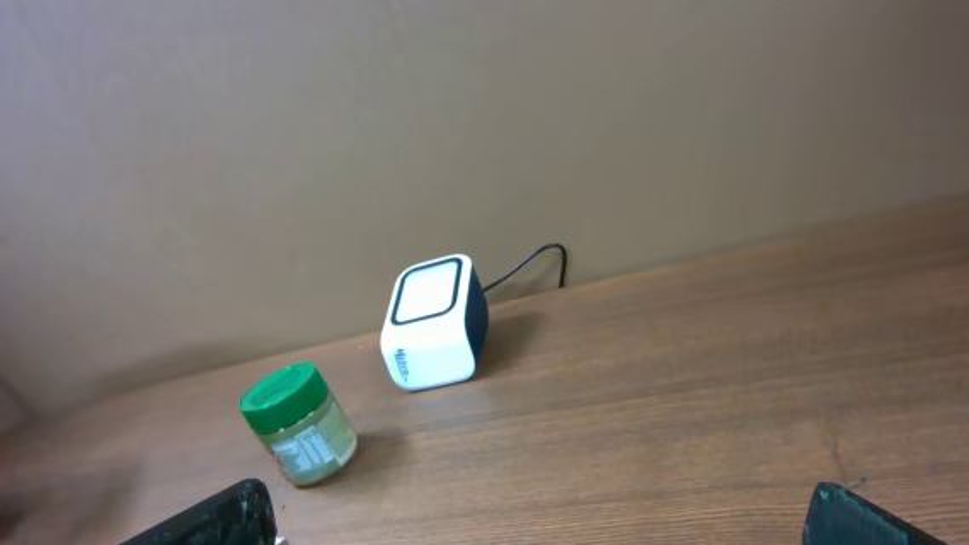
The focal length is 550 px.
**How far off are the gripper fingertips from the white barcode scanner at <436, 314> in inches? Tell me briefly.**
That's about 17.3 inches.

**my fingertips and the green-lidded jar at <293, 414>: how far apart in inches? Tell me briefly.**
approx 15.2 inches

